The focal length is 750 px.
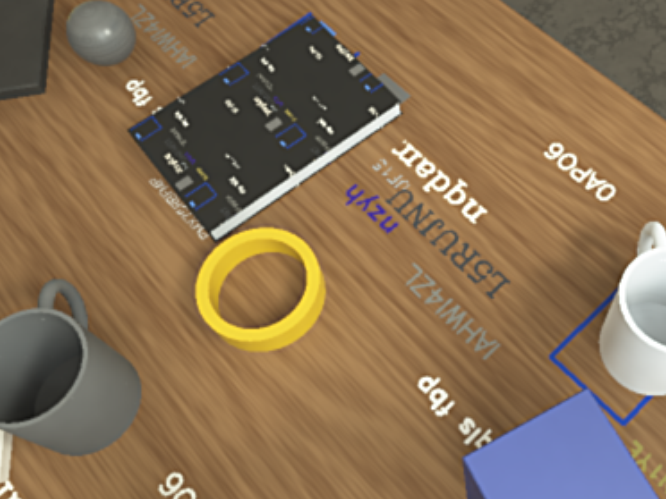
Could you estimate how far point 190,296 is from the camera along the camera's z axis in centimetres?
61.8

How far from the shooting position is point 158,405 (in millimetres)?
581

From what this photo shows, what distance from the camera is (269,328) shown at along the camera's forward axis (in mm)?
566

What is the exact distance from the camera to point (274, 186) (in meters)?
0.630

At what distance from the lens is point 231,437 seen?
1.834ft

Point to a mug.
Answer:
(42, 374)

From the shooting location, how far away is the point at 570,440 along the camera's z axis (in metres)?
0.328

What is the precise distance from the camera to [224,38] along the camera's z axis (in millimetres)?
738
